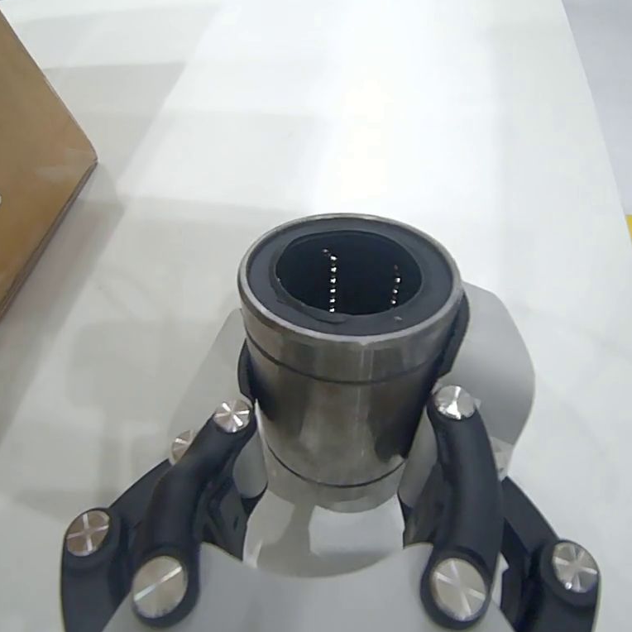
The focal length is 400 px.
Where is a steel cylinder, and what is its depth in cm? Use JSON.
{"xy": [344, 323], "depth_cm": 8.0}
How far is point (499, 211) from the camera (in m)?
0.185
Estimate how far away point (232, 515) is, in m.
0.081
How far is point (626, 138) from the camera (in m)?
1.043
